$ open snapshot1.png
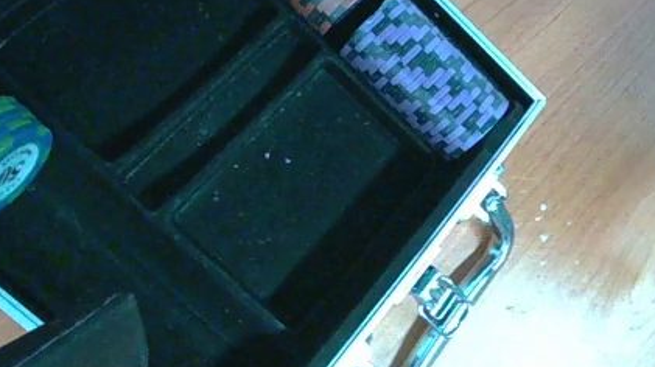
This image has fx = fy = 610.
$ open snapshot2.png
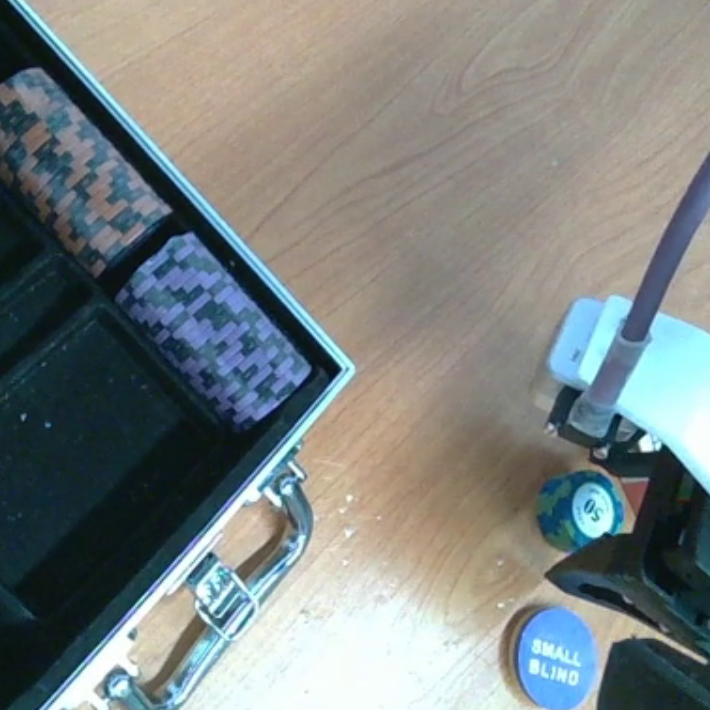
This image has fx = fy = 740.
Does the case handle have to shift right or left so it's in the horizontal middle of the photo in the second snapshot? Right
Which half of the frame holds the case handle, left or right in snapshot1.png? Right
